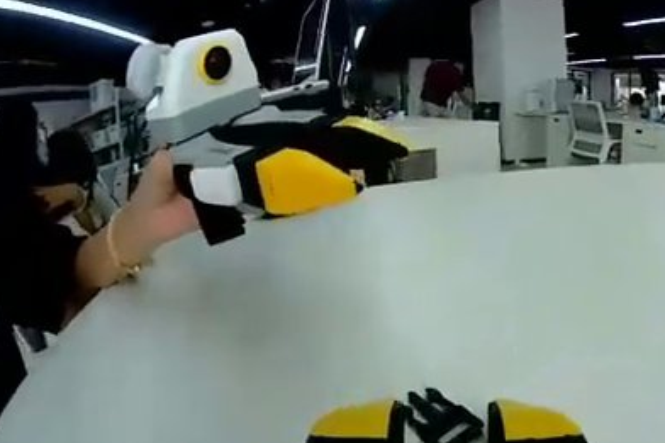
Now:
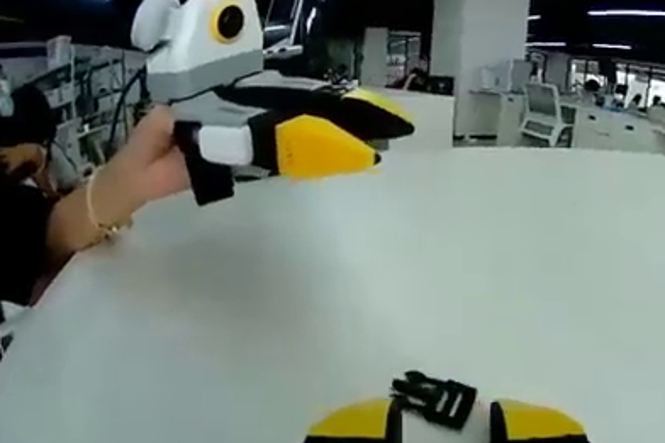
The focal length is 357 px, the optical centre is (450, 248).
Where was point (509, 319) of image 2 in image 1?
[511, 356]
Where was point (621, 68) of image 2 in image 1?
[664, 78]
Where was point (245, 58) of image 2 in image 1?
[239, 97]
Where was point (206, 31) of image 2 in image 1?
[193, 74]
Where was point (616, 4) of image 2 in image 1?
[649, 12]
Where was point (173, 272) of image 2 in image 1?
[188, 305]
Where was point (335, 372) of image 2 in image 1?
[311, 409]
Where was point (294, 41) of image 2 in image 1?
[319, 76]
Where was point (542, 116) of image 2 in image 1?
[589, 134]
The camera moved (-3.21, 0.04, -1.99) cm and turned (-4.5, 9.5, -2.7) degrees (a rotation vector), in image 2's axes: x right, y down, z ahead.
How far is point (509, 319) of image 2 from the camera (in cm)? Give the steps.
Same point in image 1: (511, 356)
Lens distortion: small
Without the rotation = (511, 356) rotated by (4.5, -9.5, 2.7) degrees = (446, 326)
Disparity in x = 446 − 509 = -63 px
Pixels from centre = 446 − 450 = -4 px
Depth = (focal length × move right − pixels from centre × move ahead) / disparity = (357 × (-3.21) − (-4) × (-1.99)) / (-63) = (-1145.97 − 7.96) / (-63) = -1153.93 / (-63) = 18.3 cm
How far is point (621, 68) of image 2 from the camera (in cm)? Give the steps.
Same point in image 1: (664, 78)
Lens distortion: too large to triangulate
Depth by eye ≈ 472.8 cm
